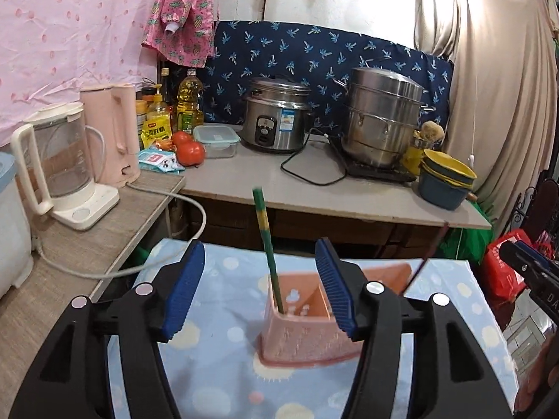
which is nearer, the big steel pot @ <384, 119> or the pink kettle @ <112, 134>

The pink kettle

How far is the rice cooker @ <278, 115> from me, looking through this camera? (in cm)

78.4 centimeters

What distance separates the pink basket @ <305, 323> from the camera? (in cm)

19.1 centimeters

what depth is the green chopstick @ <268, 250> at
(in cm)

21.6 centimeters

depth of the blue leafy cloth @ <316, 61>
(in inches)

36.8 inches

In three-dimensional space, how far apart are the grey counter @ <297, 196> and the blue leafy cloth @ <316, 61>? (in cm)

66.9 centimeters

